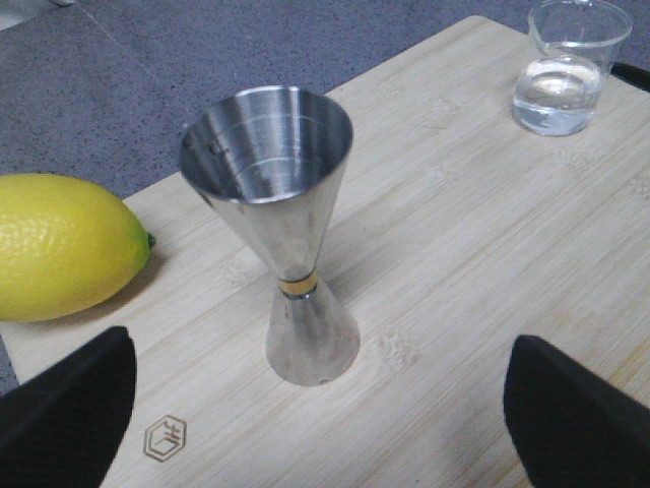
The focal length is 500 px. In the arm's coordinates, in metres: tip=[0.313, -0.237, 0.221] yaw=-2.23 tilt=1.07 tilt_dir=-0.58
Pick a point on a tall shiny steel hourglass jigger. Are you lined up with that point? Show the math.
Tall shiny steel hourglass jigger: pixel (281, 228)
Going straight down, the gripper lands at: (345, 474)
Error right in the image ≈ -0.011 m
Error up in the image ≈ 0.036 m
Image right, in the arm's axes = (cos(yaw), sin(yaw)) = (cos(-2.23), sin(-2.23)) = (-0.612, -0.790)
Image up, in the arm's axes = (-sin(yaw), cos(yaw)) = (0.790, -0.612)
Move = error right * image right + error up * image up = -0.011 * (-0.612, -0.790) + 0.036 * (0.790, -0.612) = (0.035, -0.013) m
Target = tip + move = (0.313, -0.237) + (0.035, -0.013) = (0.348, -0.250) m
Distance to move = sqrt(0.035^2 + (-0.013)^2) = 0.037 m
Lined up (within 0.02 m)? 0.037 >= 0.02, so no
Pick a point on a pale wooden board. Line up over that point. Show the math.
Pale wooden board: pixel (457, 265)
Going straight down, the gripper lands at: (345, 474)
Error right in the image ≈ 0.054 m
Error up in the image ≈ 0.091 m
Image right, in the arm's axes = (cos(yaw), sin(yaw)) = (cos(-2.23), sin(-2.23)) = (-0.612, -0.790)
Image up, in the arm's axes = (-sin(yaw), cos(yaw)) = (0.790, -0.612)
Move = error right * image right + error up * image up = 0.054 * (-0.612, -0.790) + 0.091 * (0.790, -0.612) = (0.039, -0.098) m
Target = tip + move = (0.313, -0.237) + (0.039, -0.098) = (0.352, -0.335) m
Distance to move = sqrt(0.039^2 + (-0.098)^2) = 0.105 m
Lined up to begin with (within 0.02 m)? 0.105 >= 0.02, so no
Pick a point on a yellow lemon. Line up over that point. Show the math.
Yellow lemon: pixel (62, 245)
Going straight down, the gripper lands at: (345, 474)
Error right in the image ≈ -0.110 m
Error up in the image ≈ 0.073 m
Image right, in the arm's axes = (cos(yaw), sin(yaw)) = (cos(-2.23), sin(-2.23)) = (-0.612, -0.790)
Image up, in the arm's axes = (-sin(yaw), cos(yaw)) = (0.790, -0.612)
Move = error right * image right + error up * image up = -0.110 * (-0.612, -0.790) + 0.073 * (0.790, -0.612) = (0.125, 0.042) m
Target = tip + move = (0.313, -0.237) + (0.125, 0.042) = (0.438, -0.195) m
Distance to move = sqrt(0.125^2 + 0.042^2) = 0.132 m
Lined up to begin with (within 0.02 m)? 0.132 >= 0.02, so no
